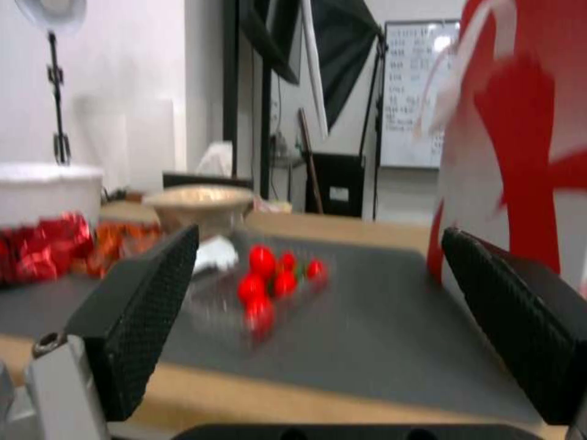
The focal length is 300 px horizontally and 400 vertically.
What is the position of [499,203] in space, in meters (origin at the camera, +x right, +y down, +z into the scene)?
(0.200, -0.014, 0.289)

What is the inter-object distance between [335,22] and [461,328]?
127.3 centimetres

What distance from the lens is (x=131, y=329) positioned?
74mm

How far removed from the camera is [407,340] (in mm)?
315

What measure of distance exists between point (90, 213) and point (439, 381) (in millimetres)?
586

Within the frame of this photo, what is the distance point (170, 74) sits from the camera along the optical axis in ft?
2.833

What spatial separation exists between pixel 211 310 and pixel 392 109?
8.119ft

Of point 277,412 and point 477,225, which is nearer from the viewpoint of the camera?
point 277,412

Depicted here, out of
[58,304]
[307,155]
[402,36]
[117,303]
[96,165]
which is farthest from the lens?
[307,155]

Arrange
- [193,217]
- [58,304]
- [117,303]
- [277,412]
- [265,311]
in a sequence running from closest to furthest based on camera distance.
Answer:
[117,303] < [277,412] < [265,311] < [58,304] < [193,217]

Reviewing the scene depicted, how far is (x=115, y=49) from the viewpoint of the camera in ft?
2.878

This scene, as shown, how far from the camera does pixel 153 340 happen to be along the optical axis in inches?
3.41

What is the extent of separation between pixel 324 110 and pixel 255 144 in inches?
13.43

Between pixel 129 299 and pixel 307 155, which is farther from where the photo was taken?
pixel 307 155

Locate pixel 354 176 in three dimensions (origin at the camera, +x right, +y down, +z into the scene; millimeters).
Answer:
(557, -323, 2798)

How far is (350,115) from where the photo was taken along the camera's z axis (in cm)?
276.3

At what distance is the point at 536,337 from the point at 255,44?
3.837 ft

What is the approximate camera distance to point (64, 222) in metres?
0.421

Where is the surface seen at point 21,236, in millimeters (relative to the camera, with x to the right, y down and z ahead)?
(-361, 13, 389)

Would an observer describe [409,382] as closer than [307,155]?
Yes

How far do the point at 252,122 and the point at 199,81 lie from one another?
0.345 m

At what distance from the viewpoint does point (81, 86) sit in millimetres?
912

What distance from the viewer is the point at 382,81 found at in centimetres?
247.1
